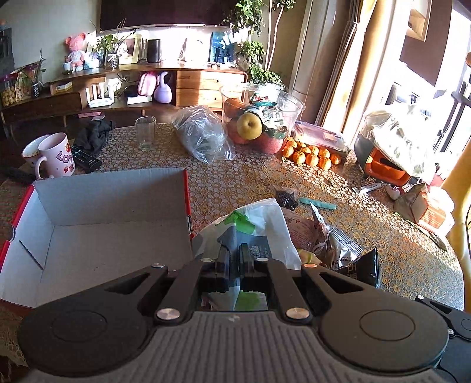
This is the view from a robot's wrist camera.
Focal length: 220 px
**Question:** Quick one: is the white plastic bag at (202, 133) under 30 cm wide?
**Answer:** Yes.

**Question:** Seen from the camera, which is farther off, the red-edged cardboard box at (85, 230) or the white plastic bag at (202, 133)?
**Answer:** The white plastic bag.

**Question:** Give me the range from the camera to the pink-lettered mug at (54, 149).
**Answer:** 35.4 cm.

